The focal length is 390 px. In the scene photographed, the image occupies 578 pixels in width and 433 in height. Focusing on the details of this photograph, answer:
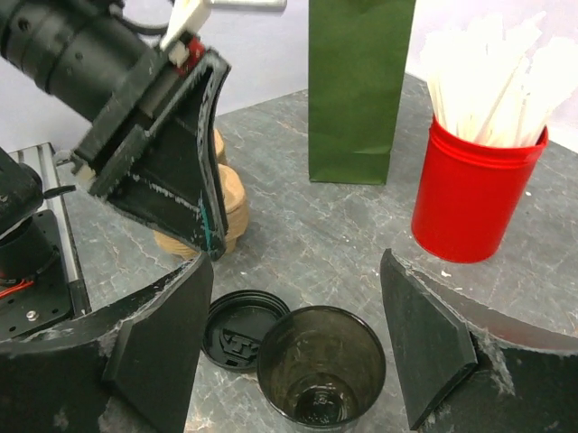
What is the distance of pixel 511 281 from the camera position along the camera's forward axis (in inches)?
16.46

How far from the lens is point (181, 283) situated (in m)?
0.111

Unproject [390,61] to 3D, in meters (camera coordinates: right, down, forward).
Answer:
(0.114, -0.174, 0.434)

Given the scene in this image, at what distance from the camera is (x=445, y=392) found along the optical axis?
83 millimetres

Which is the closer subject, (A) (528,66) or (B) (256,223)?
(A) (528,66)

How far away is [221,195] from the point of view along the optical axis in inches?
10.42

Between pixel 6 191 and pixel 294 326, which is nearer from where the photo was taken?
pixel 294 326

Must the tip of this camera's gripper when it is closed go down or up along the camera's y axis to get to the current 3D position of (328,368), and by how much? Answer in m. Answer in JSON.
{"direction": "down", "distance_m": 0.111}

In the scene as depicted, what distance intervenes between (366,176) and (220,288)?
255mm

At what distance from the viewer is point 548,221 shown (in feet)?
1.585

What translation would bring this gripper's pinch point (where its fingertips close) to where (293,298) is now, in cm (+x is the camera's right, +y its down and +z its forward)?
(0.2, 7.1, 27.0)

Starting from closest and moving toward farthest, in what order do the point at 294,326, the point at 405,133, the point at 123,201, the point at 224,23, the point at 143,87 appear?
the point at 143,87
the point at 123,201
the point at 294,326
the point at 405,133
the point at 224,23

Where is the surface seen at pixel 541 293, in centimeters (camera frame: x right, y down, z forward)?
(26.8, 8.2, 40.4)

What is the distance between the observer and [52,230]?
0.506 meters

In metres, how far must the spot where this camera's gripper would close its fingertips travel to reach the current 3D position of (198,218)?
0.109

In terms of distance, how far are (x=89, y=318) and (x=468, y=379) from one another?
80 millimetres

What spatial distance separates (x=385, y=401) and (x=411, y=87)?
64.4cm

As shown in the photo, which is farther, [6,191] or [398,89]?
[398,89]

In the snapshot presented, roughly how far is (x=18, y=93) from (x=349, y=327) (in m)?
0.648

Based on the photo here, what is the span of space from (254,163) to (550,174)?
439 millimetres

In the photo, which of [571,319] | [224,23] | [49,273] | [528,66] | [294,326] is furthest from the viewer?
[224,23]

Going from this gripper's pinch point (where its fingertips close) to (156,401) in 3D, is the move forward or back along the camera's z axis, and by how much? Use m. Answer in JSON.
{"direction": "back", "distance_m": 0.058}

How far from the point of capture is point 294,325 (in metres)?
0.295

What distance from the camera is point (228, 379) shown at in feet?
1.173

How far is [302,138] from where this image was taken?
0.660m

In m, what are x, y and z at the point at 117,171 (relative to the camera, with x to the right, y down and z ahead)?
(-0.091, -0.024, 0.211)

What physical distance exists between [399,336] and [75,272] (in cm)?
44.6
